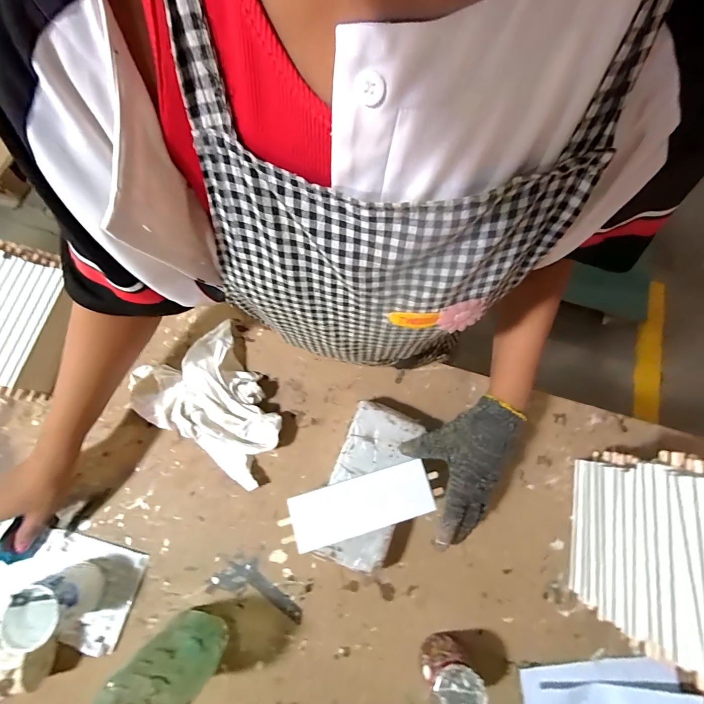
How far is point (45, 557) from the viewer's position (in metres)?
0.49

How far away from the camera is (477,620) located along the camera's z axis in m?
0.47

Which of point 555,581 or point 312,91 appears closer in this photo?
point 312,91

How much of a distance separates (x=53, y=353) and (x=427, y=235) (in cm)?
57.8

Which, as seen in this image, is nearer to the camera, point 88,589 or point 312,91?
point 312,91

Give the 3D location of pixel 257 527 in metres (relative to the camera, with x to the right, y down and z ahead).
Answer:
(-0.136, 0.252, 0.496)

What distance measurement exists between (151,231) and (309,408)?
0.35 metres

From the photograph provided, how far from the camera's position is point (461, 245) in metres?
0.23

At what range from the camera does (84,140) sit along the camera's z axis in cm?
20.1

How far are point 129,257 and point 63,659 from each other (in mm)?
558

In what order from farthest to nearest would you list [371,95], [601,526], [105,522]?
[105,522], [601,526], [371,95]

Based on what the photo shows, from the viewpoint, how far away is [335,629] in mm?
467

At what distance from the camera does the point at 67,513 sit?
49.7 cm

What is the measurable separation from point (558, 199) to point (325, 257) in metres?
0.15

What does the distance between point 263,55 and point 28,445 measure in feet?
2.13

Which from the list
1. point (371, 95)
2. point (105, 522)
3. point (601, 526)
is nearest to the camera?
point (371, 95)

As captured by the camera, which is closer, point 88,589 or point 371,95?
point 371,95

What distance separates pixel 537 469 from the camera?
520mm

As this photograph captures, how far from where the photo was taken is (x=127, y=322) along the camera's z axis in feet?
1.35

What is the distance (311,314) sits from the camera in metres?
0.30

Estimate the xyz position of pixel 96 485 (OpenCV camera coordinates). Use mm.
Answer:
(-377, 197, 510)

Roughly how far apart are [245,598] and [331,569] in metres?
0.12

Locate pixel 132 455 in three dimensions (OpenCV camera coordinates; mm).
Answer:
(-330, 156, 519)
